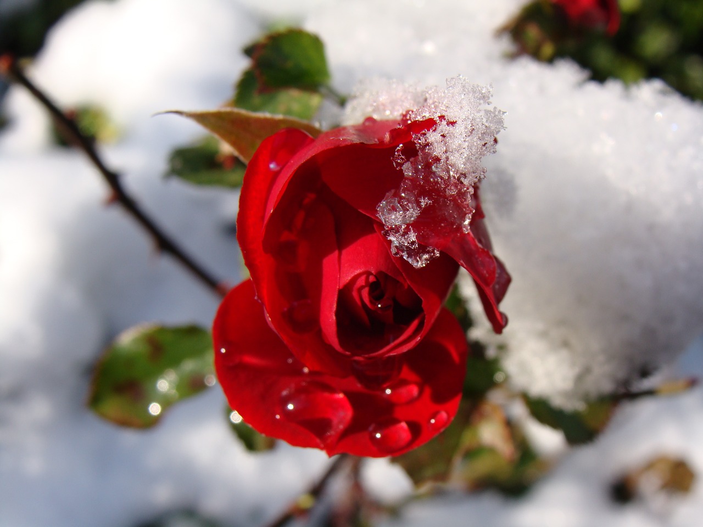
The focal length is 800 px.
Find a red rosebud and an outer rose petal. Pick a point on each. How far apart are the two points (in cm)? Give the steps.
Red rosebud: at (345, 298), depth ≈ 9.4 cm
Outer rose petal: at (331, 396), depth ≈ 10.1 cm
Gap in the image plane ≈ 1.3 cm
Depth gap = 10.1 − 9.4 = 0.7 cm
Distance = √(gap in the image plane² + depth gap²) = √(1.3² + 0.7²) = 1.5 cm
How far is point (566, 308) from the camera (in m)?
0.130
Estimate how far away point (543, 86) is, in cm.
14.0
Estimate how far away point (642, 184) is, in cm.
12.8
